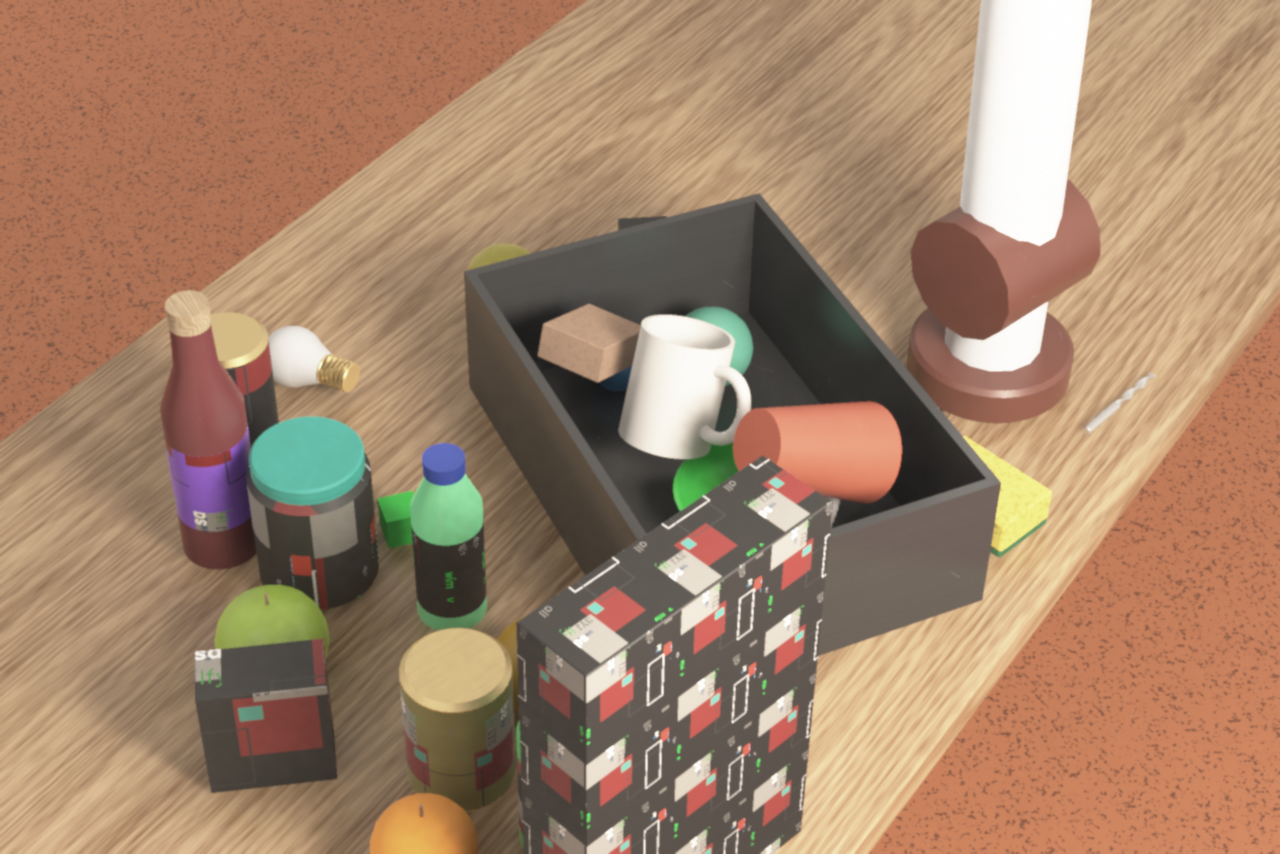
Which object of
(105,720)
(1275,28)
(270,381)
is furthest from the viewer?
(1275,28)

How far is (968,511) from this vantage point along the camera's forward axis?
5.319 feet

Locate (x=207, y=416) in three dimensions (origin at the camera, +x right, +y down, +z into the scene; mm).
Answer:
(-306, -7, 1615)

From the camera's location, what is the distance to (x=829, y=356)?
5.948 feet

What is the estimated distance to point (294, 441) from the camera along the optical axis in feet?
5.368

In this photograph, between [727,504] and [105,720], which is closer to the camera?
[727,504]

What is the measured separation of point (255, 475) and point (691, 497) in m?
0.340

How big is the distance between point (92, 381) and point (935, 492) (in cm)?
69.5

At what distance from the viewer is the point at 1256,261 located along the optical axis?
2010 millimetres

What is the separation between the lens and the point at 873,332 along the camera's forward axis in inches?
68.51

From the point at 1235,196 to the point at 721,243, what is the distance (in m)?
0.522

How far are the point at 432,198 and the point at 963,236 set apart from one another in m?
0.539

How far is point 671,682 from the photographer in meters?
1.297

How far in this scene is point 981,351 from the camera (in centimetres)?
183.0

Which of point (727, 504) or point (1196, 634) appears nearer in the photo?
point (727, 504)

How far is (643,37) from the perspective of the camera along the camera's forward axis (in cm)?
227.0

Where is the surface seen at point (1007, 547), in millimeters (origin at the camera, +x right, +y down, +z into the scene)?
(279, 91, 1731)
